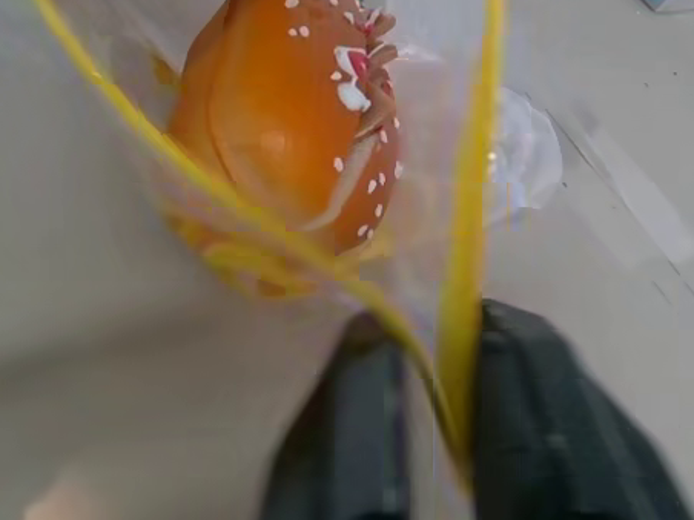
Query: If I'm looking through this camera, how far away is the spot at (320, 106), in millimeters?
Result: I'd say 114 millimeters.
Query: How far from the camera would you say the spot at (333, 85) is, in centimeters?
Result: I'd say 11.7 centimeters.
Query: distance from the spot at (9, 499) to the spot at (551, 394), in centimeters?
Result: roughly 7.6 centimeters
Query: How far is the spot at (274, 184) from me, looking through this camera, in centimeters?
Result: The depth is 10.9 centimeters.
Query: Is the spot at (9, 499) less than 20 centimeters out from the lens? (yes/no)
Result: yes
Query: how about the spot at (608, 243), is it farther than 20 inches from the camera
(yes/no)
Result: no
